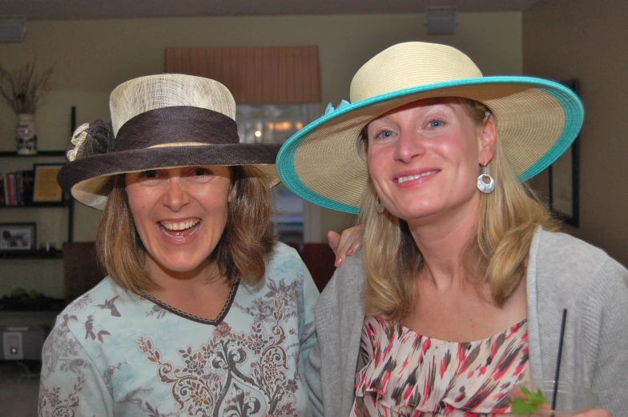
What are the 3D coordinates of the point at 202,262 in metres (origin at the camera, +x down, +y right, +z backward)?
(0.15, -0.30, -1.73)

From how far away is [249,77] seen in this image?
6594 millimetres

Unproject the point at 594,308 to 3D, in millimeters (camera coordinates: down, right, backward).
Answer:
(194, 545, -1229)

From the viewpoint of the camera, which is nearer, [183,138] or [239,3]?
[183,138]

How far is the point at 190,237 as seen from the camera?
1.55 meters

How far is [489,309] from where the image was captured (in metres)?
1.42

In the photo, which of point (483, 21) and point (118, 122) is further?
point (483, 21)

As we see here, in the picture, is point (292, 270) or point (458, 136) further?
point (292, 270)

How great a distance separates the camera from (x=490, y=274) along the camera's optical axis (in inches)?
55.2

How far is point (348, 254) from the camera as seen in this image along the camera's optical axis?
1757mm

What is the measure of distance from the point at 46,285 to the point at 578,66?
5629 mm

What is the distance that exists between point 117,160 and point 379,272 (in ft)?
2.32

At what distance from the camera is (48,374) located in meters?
1.44

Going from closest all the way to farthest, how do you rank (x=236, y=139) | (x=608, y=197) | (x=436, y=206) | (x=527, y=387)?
(x=527, y=387) < (x=436, y=206) < (x=236, y=139) < (x=608, y=197)

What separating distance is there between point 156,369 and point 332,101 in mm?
5558

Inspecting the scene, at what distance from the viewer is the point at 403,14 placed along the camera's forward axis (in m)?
6.69

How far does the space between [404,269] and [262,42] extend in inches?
214

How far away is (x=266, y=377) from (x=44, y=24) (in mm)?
6338

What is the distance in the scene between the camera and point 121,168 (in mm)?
1442

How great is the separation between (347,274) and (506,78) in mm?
711

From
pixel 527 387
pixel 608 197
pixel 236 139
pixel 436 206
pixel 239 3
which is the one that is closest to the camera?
pixel 527 387

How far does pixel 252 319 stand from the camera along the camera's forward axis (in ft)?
5.57

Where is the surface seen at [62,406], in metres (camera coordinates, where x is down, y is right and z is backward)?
(0.45, -0.57, -1.45)
